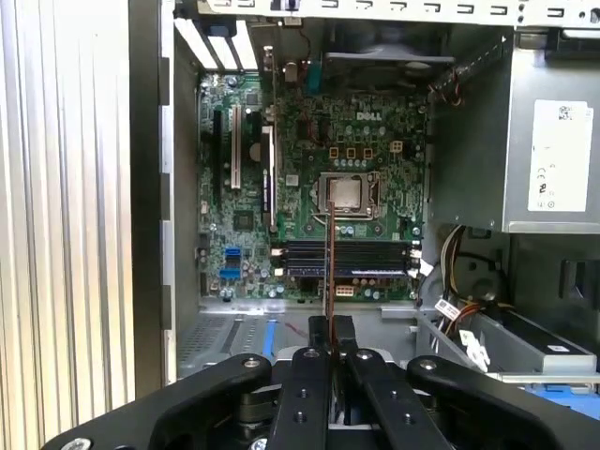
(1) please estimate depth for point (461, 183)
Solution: about 33.5 centimetres
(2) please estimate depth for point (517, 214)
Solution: about 26.7 centimetres
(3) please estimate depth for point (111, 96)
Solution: about 40.4 centimetres
